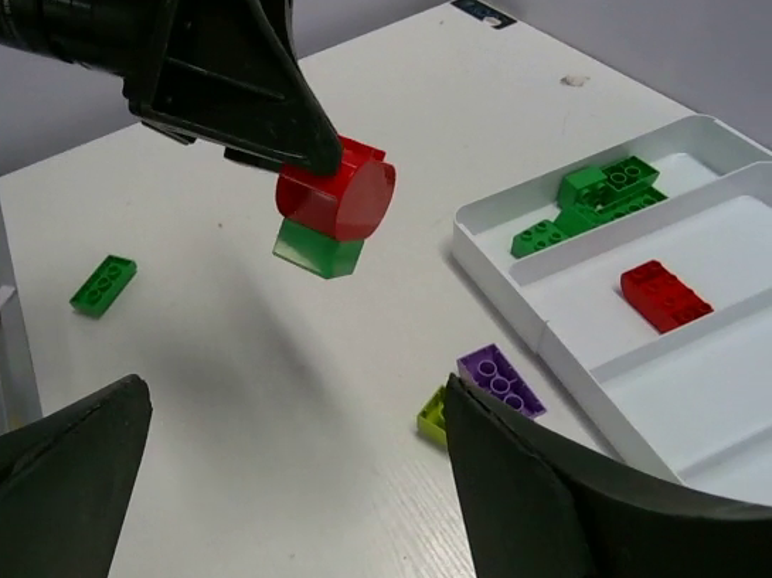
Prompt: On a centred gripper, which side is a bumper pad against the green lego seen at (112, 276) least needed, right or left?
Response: right

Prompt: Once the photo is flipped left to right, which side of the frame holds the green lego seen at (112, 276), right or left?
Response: right

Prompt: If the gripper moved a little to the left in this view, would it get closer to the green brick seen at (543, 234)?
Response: no

